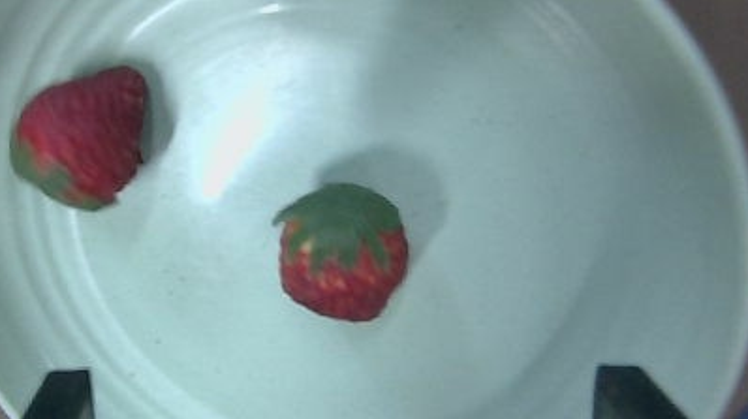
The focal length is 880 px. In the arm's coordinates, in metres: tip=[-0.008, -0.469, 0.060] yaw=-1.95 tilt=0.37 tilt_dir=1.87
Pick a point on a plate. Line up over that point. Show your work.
Plate: pixel (341, 8)
Where the gripper would land: (395, 250)
Offset right in the image ≈ -0.016 m
Offset up in the image ≈ 0.054 m
Image right, in the arm's axes = (cos(yaw), sin(yaw)) = (cos(-1.95), sin(-1.95)) = (-0.370, -0.929)
Image up, in the arm's axes = (-sin(yaw), cos(yaw)) = (0.929, -0.370)
Move = offset right · image right + offset up · image up = -0.016 · (-0.370, -0.929) + 0.054 · (0.929, -0.370) = (0.056, -0.005) m
Goal = tip + move = (-0.008, -0.469) + (0.056, -0.005) = (0.048, -0.474) m
Distance to move = √(0.056² + (-0.005)²) = 0.056 m
Lined up already (within 0.02 m)? 0.056 ≥ 0.02, so no
